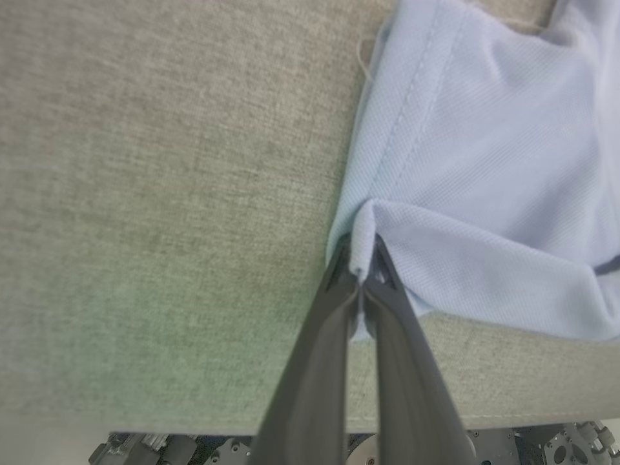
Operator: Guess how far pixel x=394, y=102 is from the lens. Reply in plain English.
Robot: The camera's distance to pixel x=394, y=102 comes out to 86 mm.
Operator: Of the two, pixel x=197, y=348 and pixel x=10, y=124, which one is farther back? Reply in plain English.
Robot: From the camera's viewpoint, the farther of pixel x=197, y=348 and pixel x=10, y=124 is pixel x=197, y=348.
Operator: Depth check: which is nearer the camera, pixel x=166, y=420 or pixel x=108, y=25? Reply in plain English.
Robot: Measured from the camera, the closer of pixel x=166, y=420 and pixel x=108, y=25 is pixel x=108, y=25.
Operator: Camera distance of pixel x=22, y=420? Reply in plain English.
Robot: Pixel x=22, y=420 appears at a camera distance of 93 mm.
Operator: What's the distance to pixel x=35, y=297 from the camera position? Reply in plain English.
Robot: The range from the camera to pixel x=35, y=297 is 86 mm.
